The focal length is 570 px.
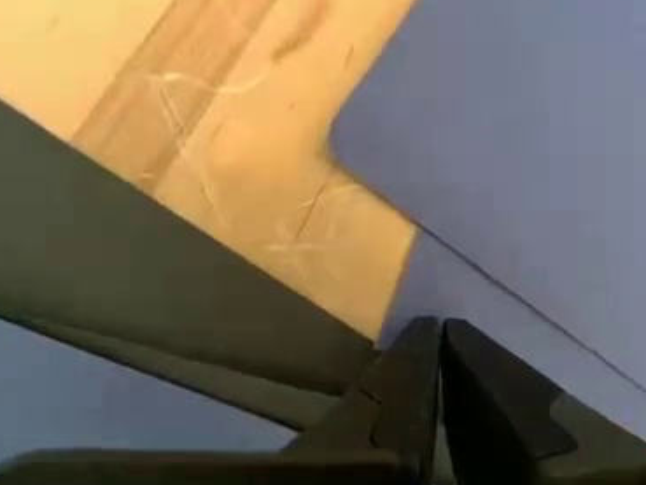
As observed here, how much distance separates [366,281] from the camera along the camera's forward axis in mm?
111

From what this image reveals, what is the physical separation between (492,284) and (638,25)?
6.6 cm

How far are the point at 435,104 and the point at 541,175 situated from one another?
27mm

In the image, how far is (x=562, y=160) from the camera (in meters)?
0.115

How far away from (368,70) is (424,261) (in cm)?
3.9

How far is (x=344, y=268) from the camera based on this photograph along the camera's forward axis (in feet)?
0.361

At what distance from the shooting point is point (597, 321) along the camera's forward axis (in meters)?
0.117

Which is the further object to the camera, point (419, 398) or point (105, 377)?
point (105, 377)

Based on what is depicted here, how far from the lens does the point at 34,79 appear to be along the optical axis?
0.102 m

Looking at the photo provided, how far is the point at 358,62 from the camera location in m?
0.110

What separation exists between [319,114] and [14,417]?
0.246 ft

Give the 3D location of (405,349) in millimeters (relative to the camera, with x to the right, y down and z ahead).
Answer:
(13, 17, 87)

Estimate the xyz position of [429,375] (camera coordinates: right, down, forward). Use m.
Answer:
(0.015, 0.019, 0.078)

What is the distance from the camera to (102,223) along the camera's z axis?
10.4 cm

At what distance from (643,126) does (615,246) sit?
27mm

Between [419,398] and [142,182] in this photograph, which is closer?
[419,398]

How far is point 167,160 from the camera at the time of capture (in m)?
0.105

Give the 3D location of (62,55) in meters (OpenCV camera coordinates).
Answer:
(-0.044, -0.032, 0.103)

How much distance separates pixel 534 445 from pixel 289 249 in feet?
0.202

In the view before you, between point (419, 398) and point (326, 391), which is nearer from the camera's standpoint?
point (419, 398)

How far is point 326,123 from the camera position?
0.109 metres
